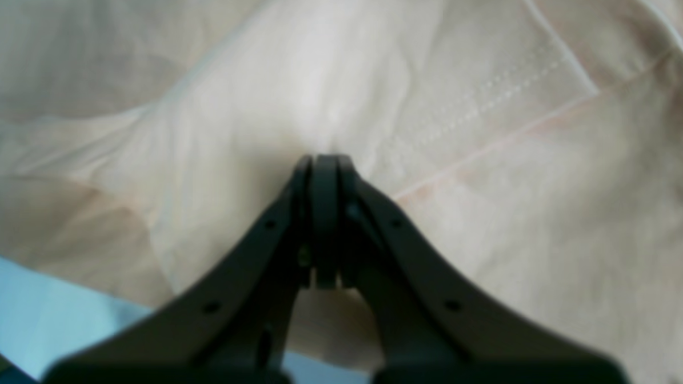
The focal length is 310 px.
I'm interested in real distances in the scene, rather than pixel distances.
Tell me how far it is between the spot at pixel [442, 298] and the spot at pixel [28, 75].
0.261 m

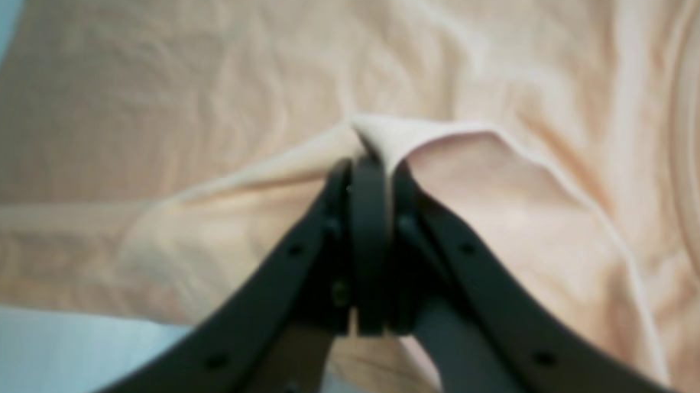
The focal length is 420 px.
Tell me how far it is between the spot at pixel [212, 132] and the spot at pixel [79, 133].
0.175 m

